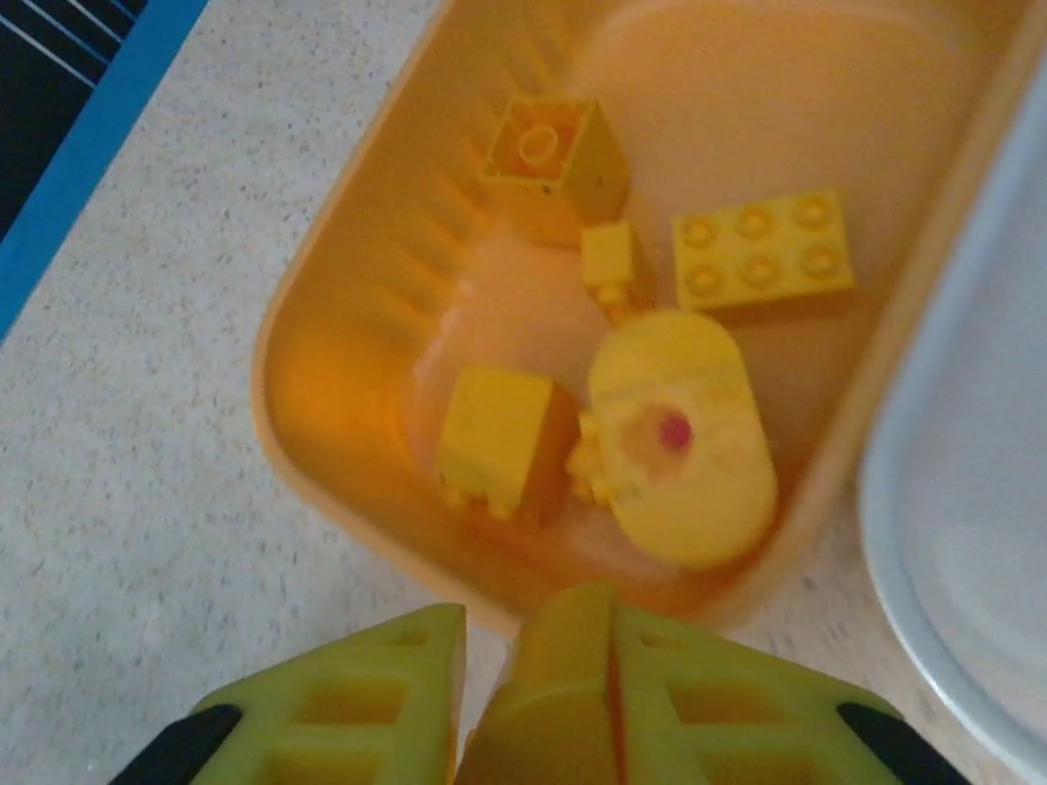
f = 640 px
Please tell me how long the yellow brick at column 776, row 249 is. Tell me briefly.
Roughly 4.7 cm at its longest.
